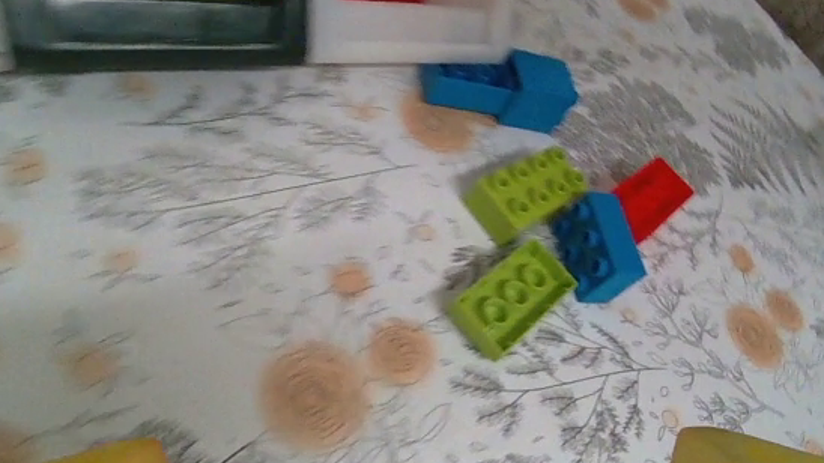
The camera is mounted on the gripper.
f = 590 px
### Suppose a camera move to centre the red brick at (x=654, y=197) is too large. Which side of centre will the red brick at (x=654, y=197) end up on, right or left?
Left.

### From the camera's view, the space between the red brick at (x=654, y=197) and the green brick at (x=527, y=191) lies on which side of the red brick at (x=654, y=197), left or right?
Left.

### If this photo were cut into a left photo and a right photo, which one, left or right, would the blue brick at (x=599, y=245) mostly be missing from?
Left.

